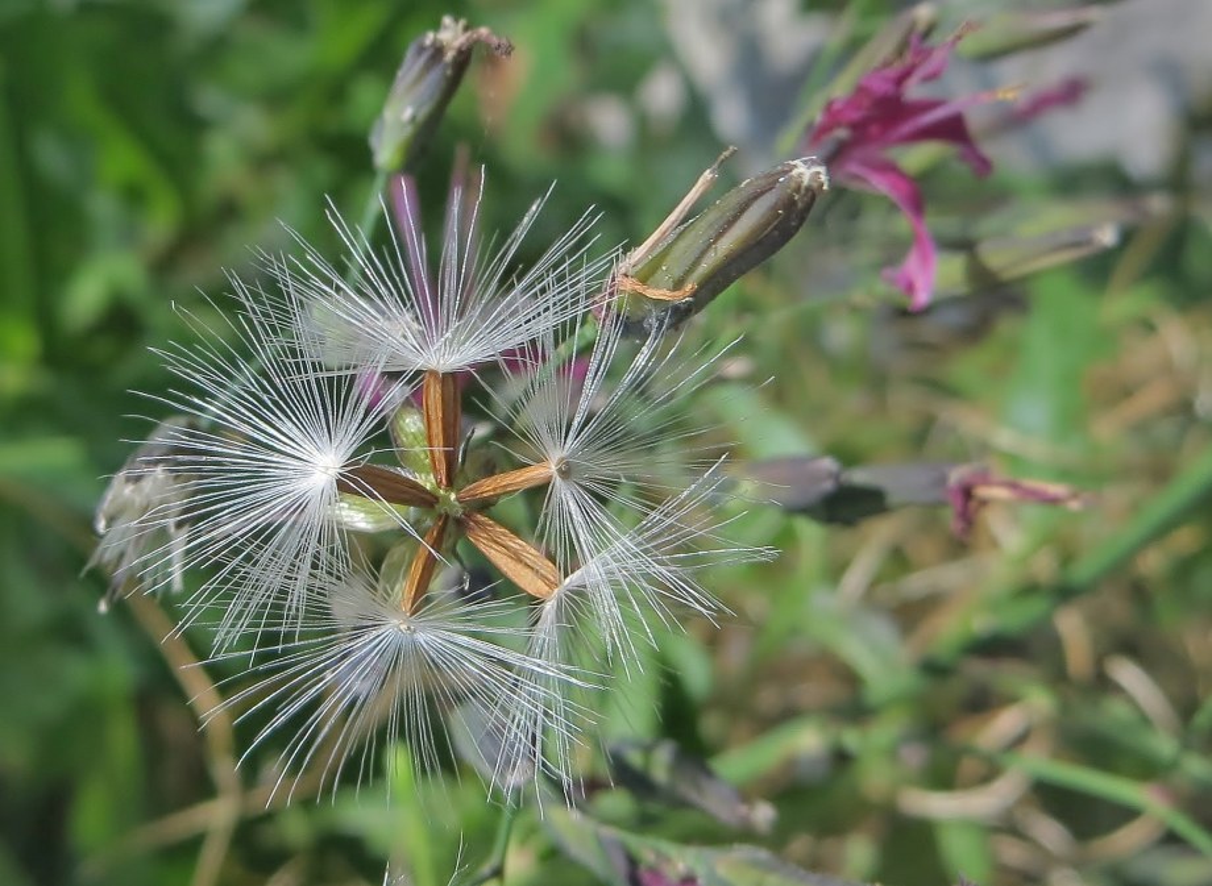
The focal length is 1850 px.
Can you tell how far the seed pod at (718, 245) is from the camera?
I'd say 6.8 centimeters.

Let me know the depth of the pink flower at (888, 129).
8.0 centimeters.

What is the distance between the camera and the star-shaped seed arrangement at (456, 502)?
The depth is 7.0 centimeters.

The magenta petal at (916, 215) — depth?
It's about 7.8 centimeters away.

